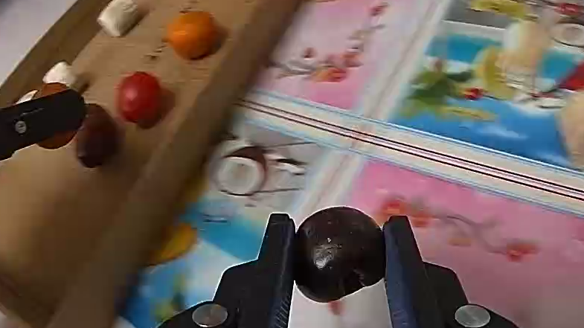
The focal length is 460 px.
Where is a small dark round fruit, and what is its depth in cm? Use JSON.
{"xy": [338, 258], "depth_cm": 10.8}
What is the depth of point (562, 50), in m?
0.229
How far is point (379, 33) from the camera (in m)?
0.275
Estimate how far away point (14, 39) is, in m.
2.338
